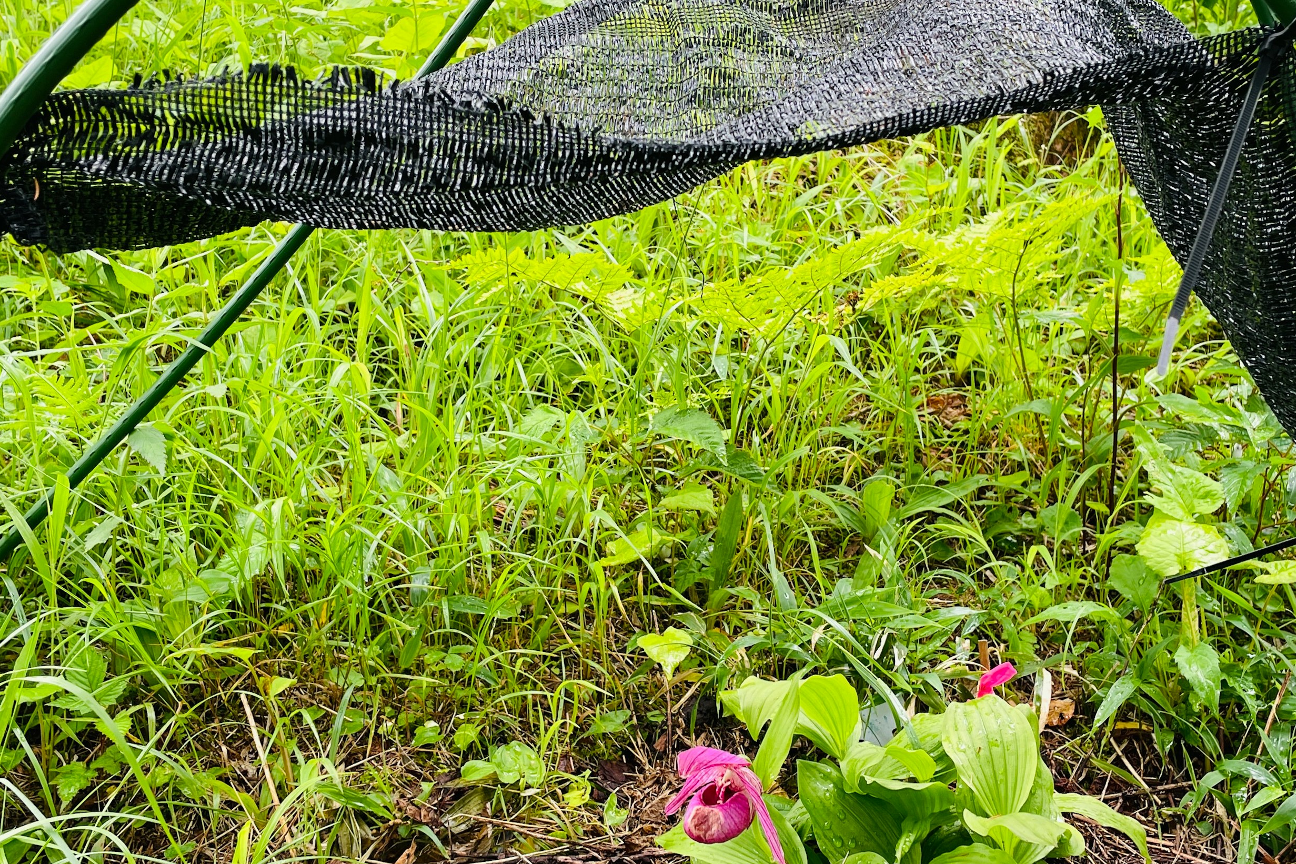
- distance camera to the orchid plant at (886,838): 103.5 cm
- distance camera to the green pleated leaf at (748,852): 103.7 cm
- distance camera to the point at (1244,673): 120.5 cm
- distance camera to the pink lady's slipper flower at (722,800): 98.5 cm
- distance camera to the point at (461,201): 81.3 cm
